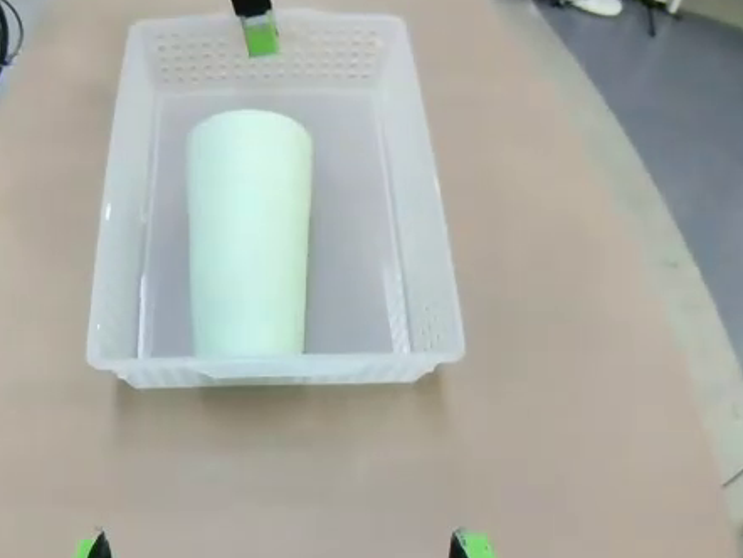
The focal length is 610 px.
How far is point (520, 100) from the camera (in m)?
0.563
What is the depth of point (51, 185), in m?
0.490
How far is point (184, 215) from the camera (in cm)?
47.2
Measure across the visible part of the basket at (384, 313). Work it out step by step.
Real span ≈ 21.3 cm
Opposite edges: (103, 202), (439, 194)
Span in pixels = √((439 - 103)² + (202 - 194)²) = 336 px
